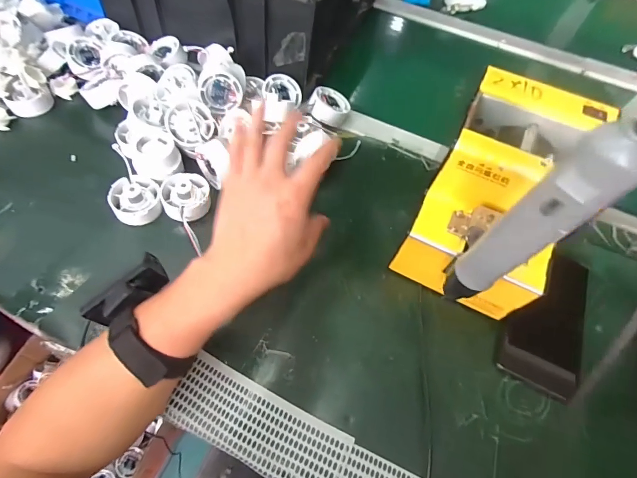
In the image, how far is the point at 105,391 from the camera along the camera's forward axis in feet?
0.866

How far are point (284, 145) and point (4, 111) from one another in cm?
43.3

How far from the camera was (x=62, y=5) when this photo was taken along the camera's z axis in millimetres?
561

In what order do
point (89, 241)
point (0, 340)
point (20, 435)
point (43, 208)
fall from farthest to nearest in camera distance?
point (0, 340), point (89, 241), point (43, 208), point (20, 435)

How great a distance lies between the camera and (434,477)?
0.312m

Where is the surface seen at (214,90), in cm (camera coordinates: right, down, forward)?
(-13.2, -18.8, 45.7)

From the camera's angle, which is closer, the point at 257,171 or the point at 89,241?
the point at 257,171

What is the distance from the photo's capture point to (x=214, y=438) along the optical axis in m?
0.310

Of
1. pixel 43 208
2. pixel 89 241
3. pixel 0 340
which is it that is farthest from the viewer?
pixel 0 340

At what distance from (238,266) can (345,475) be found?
19.6 centimetres

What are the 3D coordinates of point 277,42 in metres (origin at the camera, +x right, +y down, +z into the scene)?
(-0.056, -0.264, 0.489)

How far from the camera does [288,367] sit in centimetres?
34.3

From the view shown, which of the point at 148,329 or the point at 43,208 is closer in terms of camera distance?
the point at 148,329

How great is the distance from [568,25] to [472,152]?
0.849 metres

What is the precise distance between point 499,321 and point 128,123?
1.579ft

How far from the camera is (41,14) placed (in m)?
0.524

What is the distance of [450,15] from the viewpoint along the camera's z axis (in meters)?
0.724

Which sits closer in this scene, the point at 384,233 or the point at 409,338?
the point at 409,338

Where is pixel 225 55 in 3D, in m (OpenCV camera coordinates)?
(-0.130, -0.256, 0.504)

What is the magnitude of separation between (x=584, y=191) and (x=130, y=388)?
315 millimetres

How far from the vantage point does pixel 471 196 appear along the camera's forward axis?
35.3 cm

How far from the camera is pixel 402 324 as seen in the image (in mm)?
388

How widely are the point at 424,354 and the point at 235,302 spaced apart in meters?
0.205
